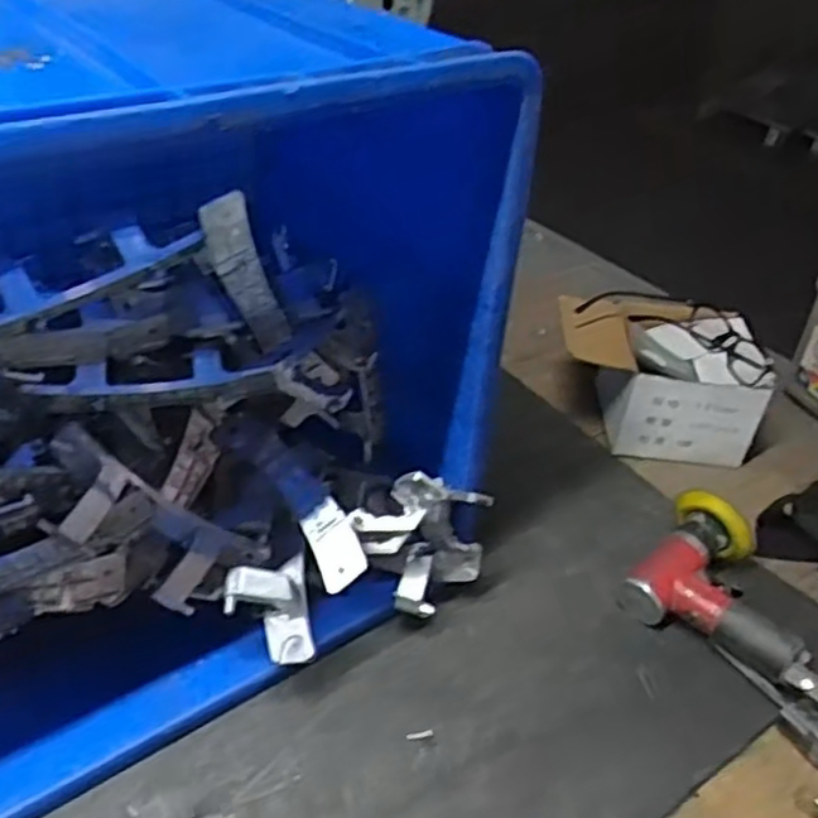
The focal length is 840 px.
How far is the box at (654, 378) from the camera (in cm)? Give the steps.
Opposite edges: (571, 356), (770, 358)
Real size ≈ 20.6 cm
Size in the image = √((770 - 571)² + (358 - 356)²) = 199 px
Depth = focal length × real size / size in the image = 840 × 20.6 / 199 = 87.0 cm
